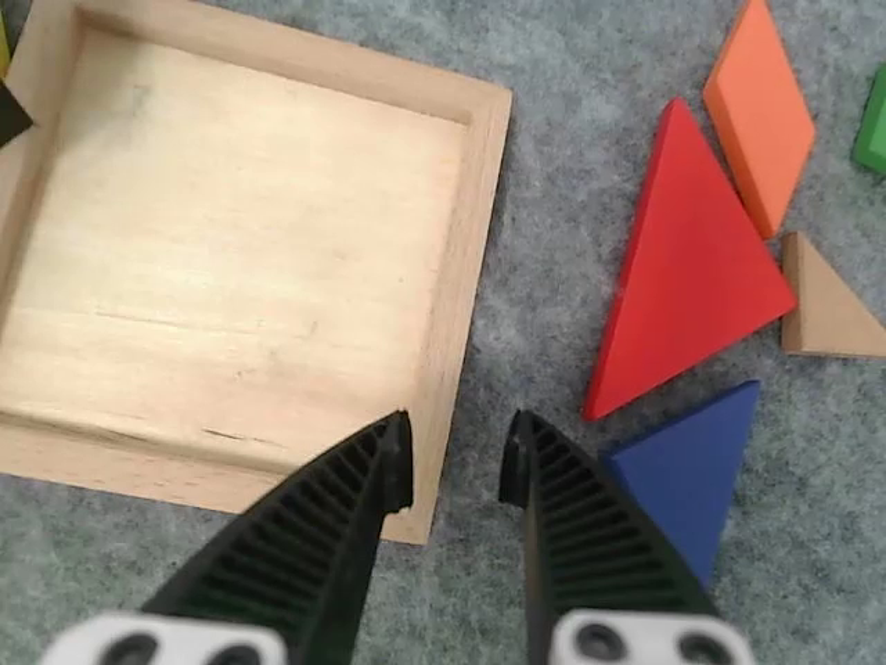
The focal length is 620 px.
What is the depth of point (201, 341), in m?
0.16
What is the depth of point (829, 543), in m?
0.18
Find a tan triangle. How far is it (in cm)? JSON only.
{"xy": [828, 305], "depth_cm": 17.7}
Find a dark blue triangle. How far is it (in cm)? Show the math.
Pixel: (692, 464)
Edges: (608, 451), (734, 485)
Apparent span = √((734 - 608)² + (485 - 451)²) = 131 px
True span ≈ 3.4 cm
Distance = focal length × true span / apparent span = 620 × 3.4 / 131 = 16.1 cm
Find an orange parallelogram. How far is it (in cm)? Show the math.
Pixel: (760, 111)
Edges: (717, 134), (805, 101)
Apparent span = √((805 - 717)² + (134 - 101)²) = 94 px
True span ≈ 3.0 cm
Distance = focal length × true span / apparent span = 620 × 3.0 / 94 = 19.8 cm
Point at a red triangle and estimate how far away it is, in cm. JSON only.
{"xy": [692, 263], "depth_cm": 17.2}
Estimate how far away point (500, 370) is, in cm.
16.9
